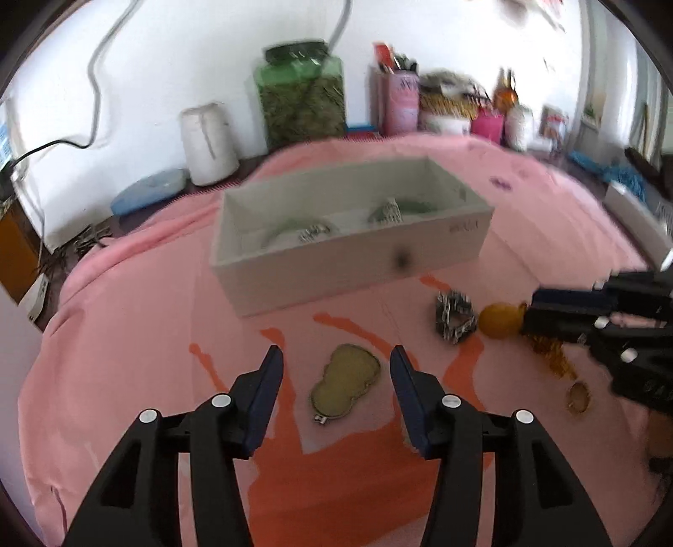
Does the gap between the lens and point (x=526, y=404) exceed 7 inches? Reply YES or NO.
NO.
Work out whether point (x=292, y=506) or point (x=207, y=258) is the more distant one. Tell me briefly.
Point (x=207, y=258) lies farther out.
Find the distance between point (x=412, y=76) and the camera. Tell me briefly.
Estimated at 11.1 inches.
how far away is point (x=116, y=274) from the camera in this shot
Tell me briefly.
7.8 inches from the camera.
